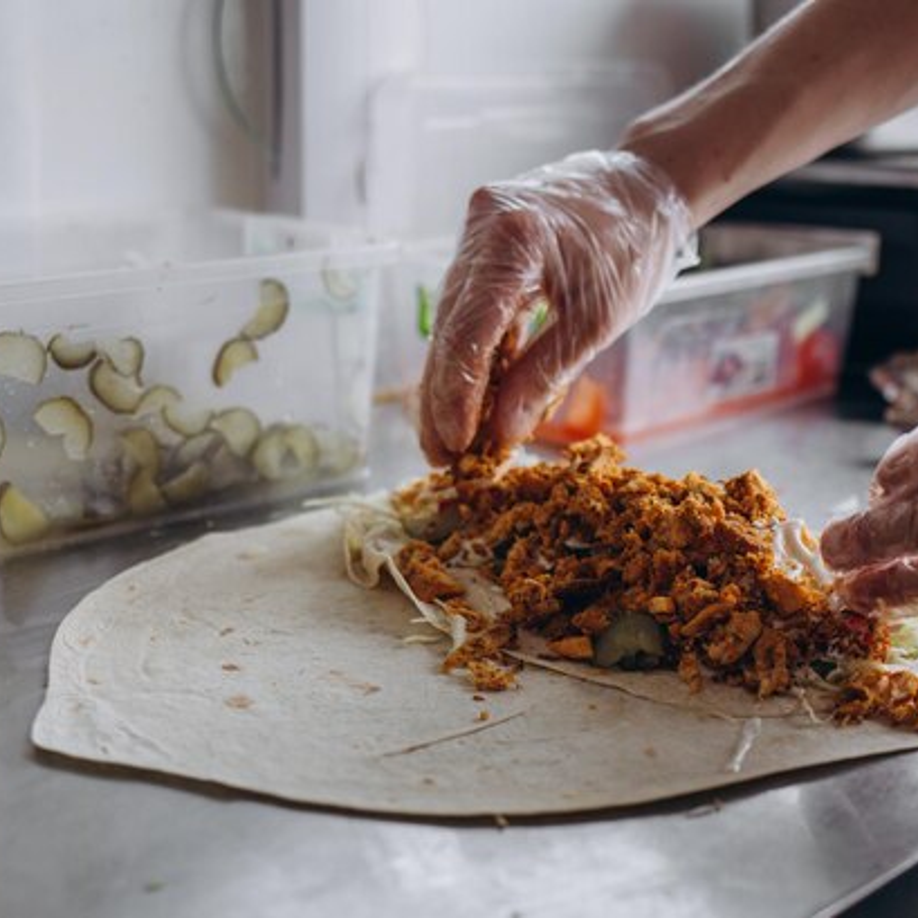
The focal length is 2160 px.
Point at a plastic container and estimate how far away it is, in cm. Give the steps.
Pixel: (687, 333)
Opposite edges: (382, 364), (849, 315)
Size in pixels = sqrt((849 - 382)**2 + (364 - 315)**2) = 470 px
Actual size ~ 20.2 cm
Distance from the camera = focal length * actual size / size in pixels = 2160 * 20.2 / 470 = 92.8 cm
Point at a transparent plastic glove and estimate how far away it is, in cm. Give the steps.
Pixel: (560, 265)
Opposite edges: (423, 447), (645, 162)
Size in pixels = sqrt((645 - 423)**2 + (447 - 162)**2) = 361 px
Actual size ~ 12.6 cm
Distance from the camera = focal length * actual size / size in pixels = 2160 * 12.6 / 361 = 75.4 cm
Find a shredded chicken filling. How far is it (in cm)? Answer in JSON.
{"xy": [643, 568], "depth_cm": 67.0}
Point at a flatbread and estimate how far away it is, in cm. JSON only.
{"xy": [391, 708], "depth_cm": 63.0}
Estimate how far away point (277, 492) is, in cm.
80.6
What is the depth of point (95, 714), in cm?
61.7
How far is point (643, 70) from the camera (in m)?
1.07
